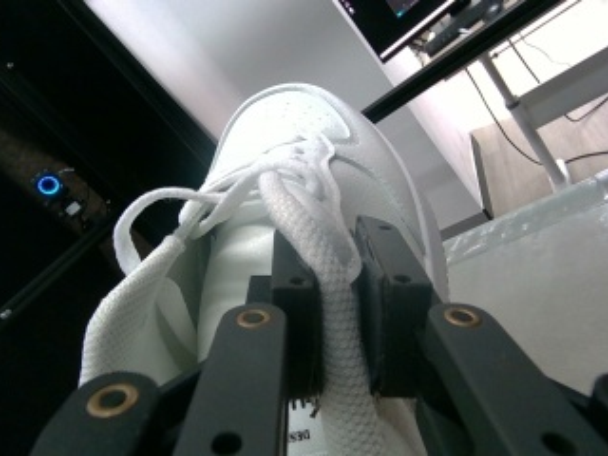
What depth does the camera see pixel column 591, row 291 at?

Maybe 229mm.

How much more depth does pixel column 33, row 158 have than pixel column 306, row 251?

1201mm.

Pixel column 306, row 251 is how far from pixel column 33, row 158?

They're about 1496mm apart.

